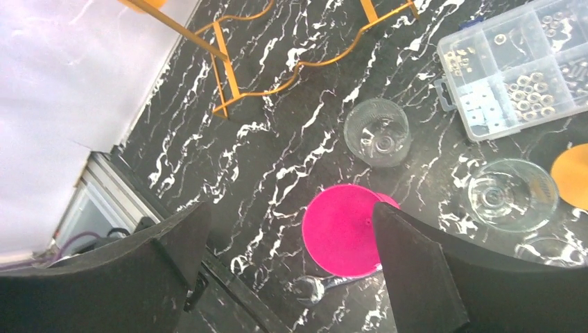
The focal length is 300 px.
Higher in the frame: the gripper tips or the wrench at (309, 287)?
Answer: the gripper tips
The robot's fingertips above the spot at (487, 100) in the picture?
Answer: no
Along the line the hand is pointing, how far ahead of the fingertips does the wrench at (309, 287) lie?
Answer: around 0.070 m
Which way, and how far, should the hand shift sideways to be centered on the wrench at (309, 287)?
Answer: right by 0.025 m
